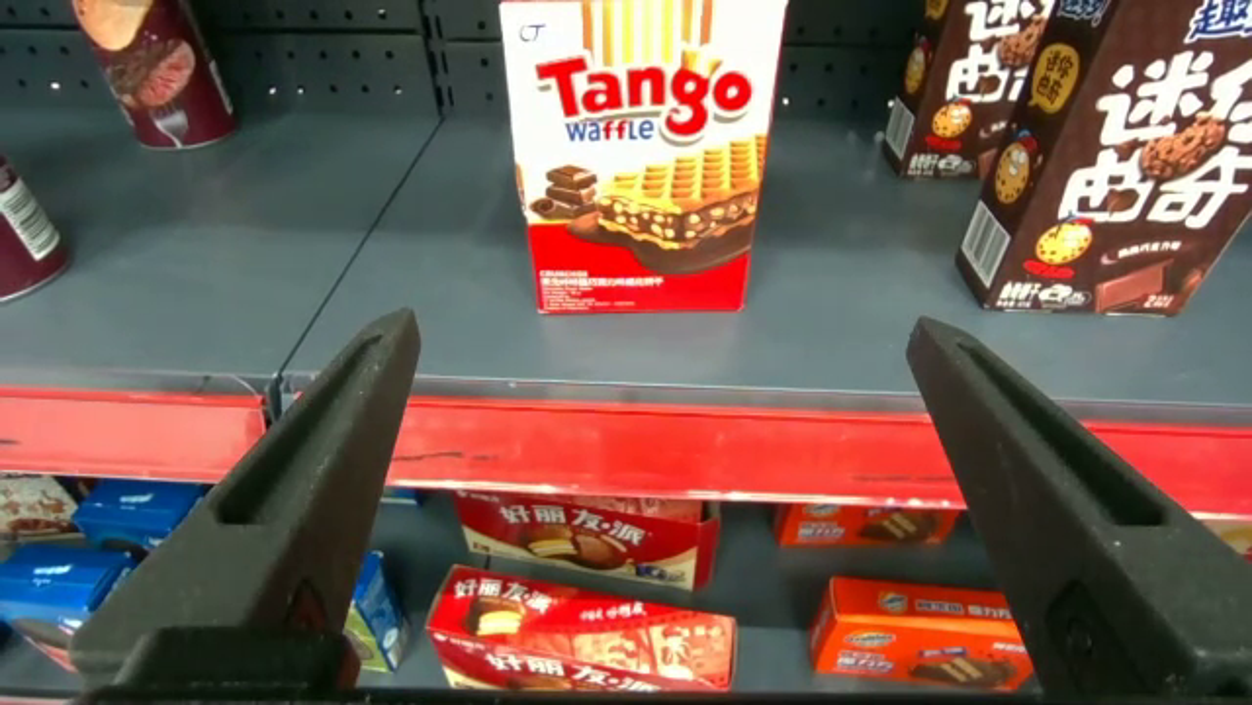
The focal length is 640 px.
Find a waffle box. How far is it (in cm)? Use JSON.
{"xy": [646, 159], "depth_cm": 24.1}
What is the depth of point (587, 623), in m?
0.469
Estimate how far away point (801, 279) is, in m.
0.302
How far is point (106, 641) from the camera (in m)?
0.059
